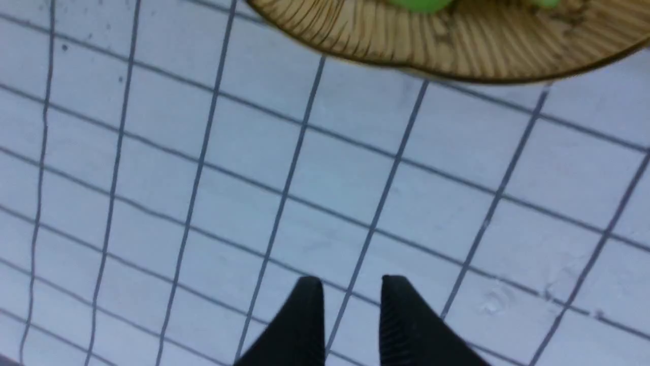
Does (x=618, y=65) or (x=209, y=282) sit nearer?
(x=618, y=65)

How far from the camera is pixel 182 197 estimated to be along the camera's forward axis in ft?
0.837

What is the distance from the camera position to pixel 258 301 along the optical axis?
26.1cm

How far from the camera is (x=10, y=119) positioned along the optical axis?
0.269 m

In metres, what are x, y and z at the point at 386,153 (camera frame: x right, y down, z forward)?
(0.025, -0.018, 0.222)

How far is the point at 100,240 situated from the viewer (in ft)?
0.911

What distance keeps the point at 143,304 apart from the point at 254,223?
0.314ft

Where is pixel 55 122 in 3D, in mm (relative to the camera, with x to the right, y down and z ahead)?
(-158, -39, 262)

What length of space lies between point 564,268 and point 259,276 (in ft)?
0.509

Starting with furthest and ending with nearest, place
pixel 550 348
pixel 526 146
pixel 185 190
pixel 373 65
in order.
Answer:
pixel 185 190 > pixel 550 348 > pixel 526 146 > pixel 373 65

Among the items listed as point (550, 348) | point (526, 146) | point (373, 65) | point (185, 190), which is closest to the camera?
point (373, 65)

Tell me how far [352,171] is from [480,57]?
0.082m

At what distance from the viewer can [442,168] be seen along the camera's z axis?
217 millimetres

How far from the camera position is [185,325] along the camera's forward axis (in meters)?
0.279

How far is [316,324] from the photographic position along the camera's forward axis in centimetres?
9.5

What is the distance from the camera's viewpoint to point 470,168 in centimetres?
21.4

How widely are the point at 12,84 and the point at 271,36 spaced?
159 millimetres

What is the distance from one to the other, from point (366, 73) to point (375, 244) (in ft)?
0.278

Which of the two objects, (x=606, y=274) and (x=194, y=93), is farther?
(x=194, y=93)

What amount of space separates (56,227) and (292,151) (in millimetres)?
163

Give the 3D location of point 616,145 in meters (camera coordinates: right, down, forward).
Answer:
(0.120, -0.020, 0.197)

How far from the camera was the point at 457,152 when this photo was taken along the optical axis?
0.214 m
